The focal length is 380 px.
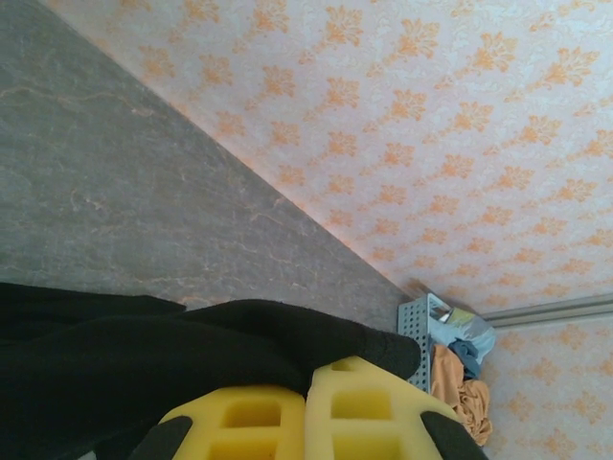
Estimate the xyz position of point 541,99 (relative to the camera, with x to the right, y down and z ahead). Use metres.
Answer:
(0.315, -0.173, 0.489)

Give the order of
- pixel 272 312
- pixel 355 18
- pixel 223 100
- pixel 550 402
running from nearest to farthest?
1. pixel 272 312
2. pixel 355 18
3. pixel 223 100
4. pixel 550 402

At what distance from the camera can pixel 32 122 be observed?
0.449 meters

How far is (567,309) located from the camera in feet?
2.704

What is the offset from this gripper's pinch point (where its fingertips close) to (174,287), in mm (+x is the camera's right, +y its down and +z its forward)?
(-174, 42, 418)

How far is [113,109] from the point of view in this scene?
52.8cm

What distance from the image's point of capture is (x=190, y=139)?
60.8 centimetres

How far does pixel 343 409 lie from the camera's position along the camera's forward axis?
71 mm

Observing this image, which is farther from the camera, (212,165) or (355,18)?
(212,165)

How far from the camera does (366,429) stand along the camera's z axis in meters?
0.059

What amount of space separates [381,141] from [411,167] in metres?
0.073

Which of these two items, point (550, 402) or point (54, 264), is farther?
point (550, 402)

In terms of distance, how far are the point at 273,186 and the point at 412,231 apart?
29.1 cm

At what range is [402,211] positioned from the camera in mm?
714

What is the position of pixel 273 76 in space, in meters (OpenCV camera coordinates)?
(-0.041, -0.224, 0.544)

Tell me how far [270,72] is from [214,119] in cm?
14.1

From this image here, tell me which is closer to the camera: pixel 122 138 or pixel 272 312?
pixel 272 312

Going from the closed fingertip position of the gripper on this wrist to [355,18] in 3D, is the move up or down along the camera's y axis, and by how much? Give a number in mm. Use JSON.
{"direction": "up", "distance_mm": 295}

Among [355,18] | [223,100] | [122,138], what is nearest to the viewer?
[355,18]

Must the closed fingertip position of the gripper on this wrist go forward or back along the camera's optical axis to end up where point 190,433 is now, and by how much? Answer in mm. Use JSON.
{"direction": "back", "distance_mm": 34}

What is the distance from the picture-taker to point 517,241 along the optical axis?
0.715m

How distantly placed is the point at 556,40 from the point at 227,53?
1.352 feet

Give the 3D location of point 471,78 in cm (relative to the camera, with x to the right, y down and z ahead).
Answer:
(22.1, -19.9, 48.7)

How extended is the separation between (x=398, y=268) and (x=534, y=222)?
0.296 m

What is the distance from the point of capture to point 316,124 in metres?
0.595

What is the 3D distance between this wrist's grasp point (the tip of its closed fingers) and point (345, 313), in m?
0.665

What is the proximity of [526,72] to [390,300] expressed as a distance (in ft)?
1.770
